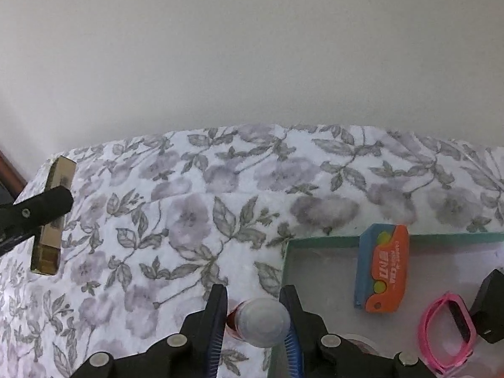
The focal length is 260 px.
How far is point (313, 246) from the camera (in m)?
0.224
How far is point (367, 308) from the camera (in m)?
0.177
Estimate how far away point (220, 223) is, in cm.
29.0
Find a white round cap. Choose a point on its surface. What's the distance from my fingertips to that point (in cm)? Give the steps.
Where the fingertips would meet: at (252, 294), depth ~ 12.9 cm
White round cap: at (262, 321), depth ~ 9.1 cm
Ahead = object depth - fingertip depth = 9.1 - 12.9 = -3.8 cm
Right of the fingertips ~ 0.3 cm
Down from the fingertips ~ 0.0 cm
Straight-line distance = sqrt(ahead**2 + right**2 + down**2) = sqrt((-3.8)**2 + 0.3**2 + 0.0**2) = 3.8 cm
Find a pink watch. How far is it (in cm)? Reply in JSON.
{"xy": [445, 327], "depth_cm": 16.0}
